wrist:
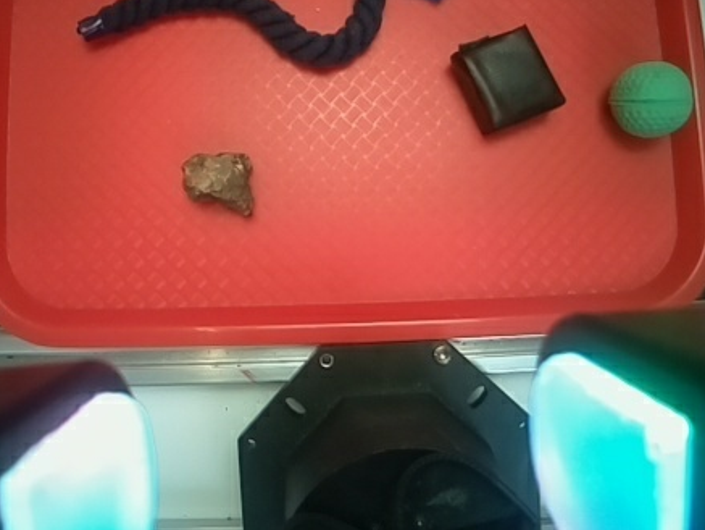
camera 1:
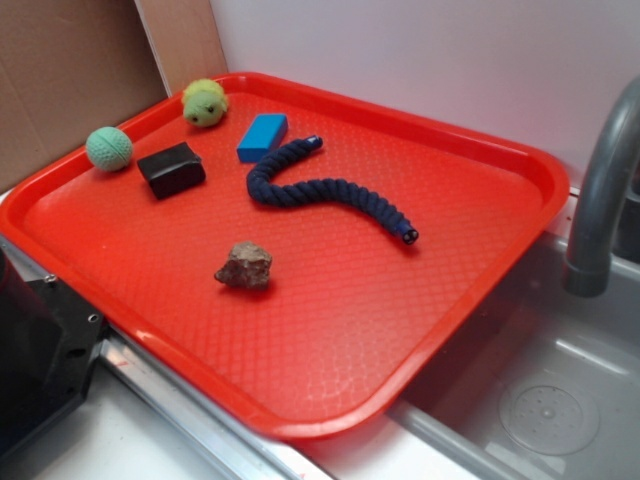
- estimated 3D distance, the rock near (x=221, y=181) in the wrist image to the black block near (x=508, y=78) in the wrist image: 6.1 inches.
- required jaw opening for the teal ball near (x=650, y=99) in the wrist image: 1.6 inches.
